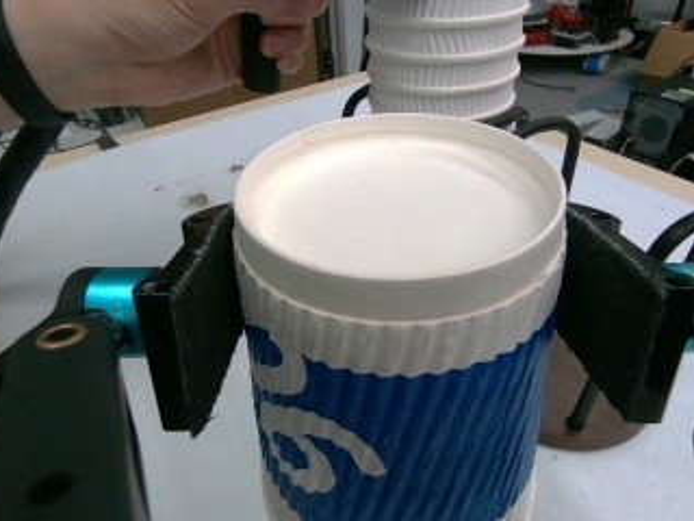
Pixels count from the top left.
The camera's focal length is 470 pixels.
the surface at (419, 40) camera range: 20.7 centimeters
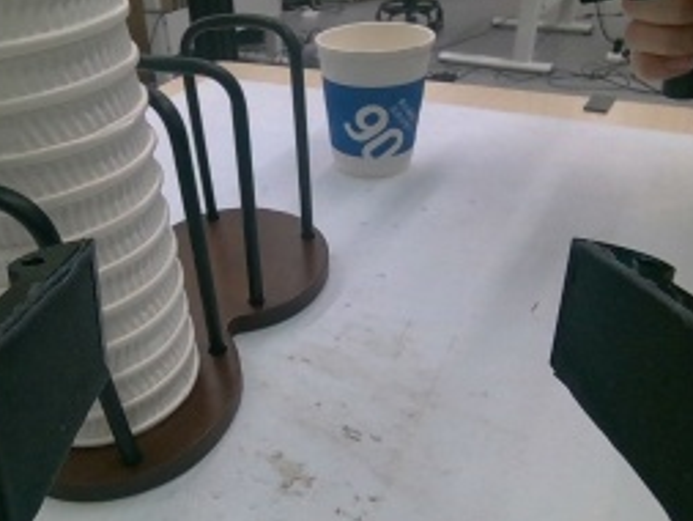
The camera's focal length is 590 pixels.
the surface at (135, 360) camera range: 20.5 centimeters
